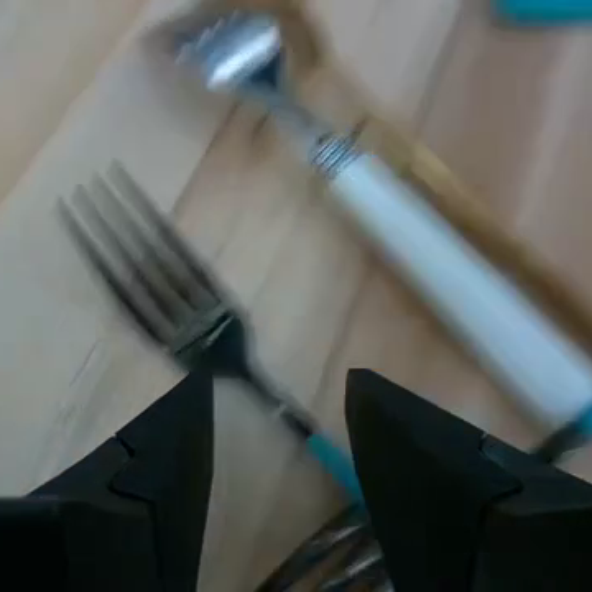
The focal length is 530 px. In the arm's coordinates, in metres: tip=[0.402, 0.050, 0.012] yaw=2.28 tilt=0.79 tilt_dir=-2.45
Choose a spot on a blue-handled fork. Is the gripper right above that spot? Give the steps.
Blue-handled fork: at (170, 305)
Where the gripper would land: (275, 411)
Gap right in the picture ≈ -0.025 m
Gap up in the picture ≈ 0.026 m
Picture right, in the arm's axes = (cos(yaw), sin(yaw)) = (cos(2.28), sin(2.28)) = (-0.651, 0.759)
Picture up, in the arm's axes = (-sin(yaw), cos(yaw)) = (-0.759, -0.651)
Move = gap right × picture right + gap up × picture up = -0.025 × (-0.651, 0.759) + 0.026 × (-0.759, -0.651) = (-0.003, -0.036) m
New position = tip + move = (0.402, 0.050) + (-0.003, -0.036) = (0.399, 0.014) m
Distance to move = √((-0.003)² + (-0.036)²) = 0.036 m
Lined up (within 0.02 m)? 0.036 ≥ 0.02, so no
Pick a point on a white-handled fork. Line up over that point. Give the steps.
White-handled fork: at (423, 255)
Where the gripper would land: (275, 411)
Gap right in the picture ≈ 0.036 m
Gap up in the picture ≈ 0.035 m
Picture right, in the arm's axes = (cos(yaw), sin(yaw)) = (cos(2.28), sin(2.28)) = (-0.651, 0.759)
Picture up, in the arm's axes = (-sin(yaw), cos(yaw)) = (-0.759, -0.651)
Move = gap right × picture right + gap up × picture up = 0.036 × (-0.651, 0.759) + 0.035 × (-0.759, -0.651) = (-0.050, 0.005) m
New position = tip + move = (0.402, 0.050) + (-0.050, 0.005) = (0.352, 0.055) m
Distance to move = √((-0.050)² + 0.005²) = 0.050 m
Lined up to begin with (within 0.02 m)? 0.050 ≥ 0.02, so no
